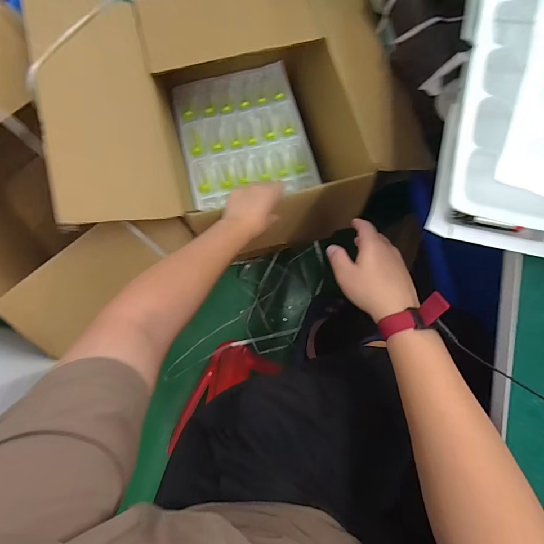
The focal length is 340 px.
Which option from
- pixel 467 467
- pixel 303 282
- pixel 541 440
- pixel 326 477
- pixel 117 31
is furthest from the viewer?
pixel 303 282

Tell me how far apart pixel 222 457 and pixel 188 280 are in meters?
0.233

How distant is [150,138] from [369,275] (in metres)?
0.504

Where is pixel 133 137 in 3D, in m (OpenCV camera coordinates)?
(-0.260, -0.253, 0.635)

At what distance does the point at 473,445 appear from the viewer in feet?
0.921

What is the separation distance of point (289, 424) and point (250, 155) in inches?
27.17

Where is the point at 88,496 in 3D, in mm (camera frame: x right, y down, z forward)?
(-108, 132, 199)

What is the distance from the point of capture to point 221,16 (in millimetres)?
733

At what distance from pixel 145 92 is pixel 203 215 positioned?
27.9 cm

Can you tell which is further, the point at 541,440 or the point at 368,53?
the point at 368,53

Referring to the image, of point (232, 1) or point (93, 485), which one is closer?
point (93, 485)

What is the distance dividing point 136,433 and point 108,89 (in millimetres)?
623

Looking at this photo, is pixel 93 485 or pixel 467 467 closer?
pixel 93 485

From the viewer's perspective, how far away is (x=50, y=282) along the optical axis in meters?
0.632

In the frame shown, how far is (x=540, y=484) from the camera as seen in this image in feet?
1.066

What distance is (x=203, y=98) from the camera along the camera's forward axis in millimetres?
938

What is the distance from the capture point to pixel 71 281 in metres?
0.647

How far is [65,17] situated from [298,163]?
0.556 metres

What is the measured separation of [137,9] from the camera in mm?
694

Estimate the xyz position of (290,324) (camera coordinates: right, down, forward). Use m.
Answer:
(0.058, 0.168, 1.080)

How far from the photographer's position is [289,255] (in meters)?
1.061

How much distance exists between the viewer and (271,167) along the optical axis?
0.897 meters

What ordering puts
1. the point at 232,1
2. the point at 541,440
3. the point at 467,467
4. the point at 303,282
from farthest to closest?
1. the point at 303,282
2. the point at 232,1
3. the point at 541,440
4. the point at 467,467
